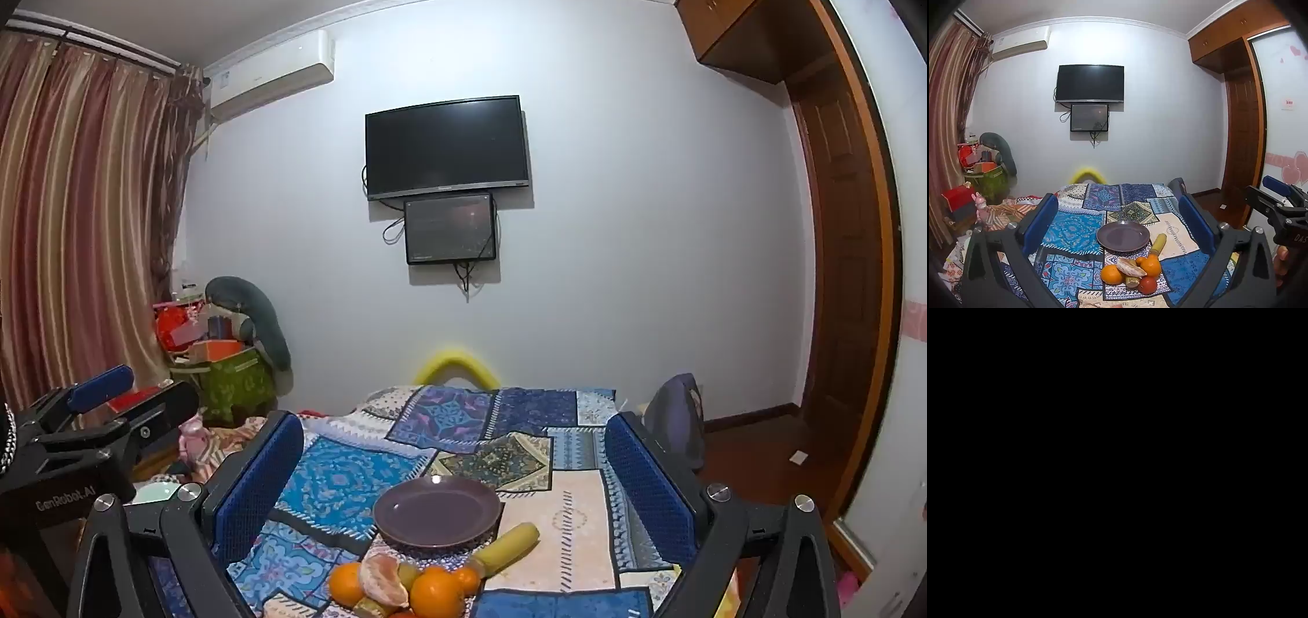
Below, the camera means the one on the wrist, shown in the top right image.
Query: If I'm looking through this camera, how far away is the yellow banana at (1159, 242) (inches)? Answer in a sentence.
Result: The yellow banana at (1159, 242) sits 15.9 in from the camera.
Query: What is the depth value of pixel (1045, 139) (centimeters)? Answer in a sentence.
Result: In camera coordinates, pixel (1045, 139) has a depth of 142.4 cm.
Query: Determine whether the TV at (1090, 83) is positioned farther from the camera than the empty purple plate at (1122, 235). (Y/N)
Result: Y
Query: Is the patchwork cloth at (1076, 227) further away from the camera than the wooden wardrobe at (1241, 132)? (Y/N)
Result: N
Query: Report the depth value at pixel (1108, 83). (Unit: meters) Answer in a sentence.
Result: In camera coordinates, pixel (1108, 83) has a depth of 1.406 m.
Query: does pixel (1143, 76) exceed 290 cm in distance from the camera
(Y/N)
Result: N
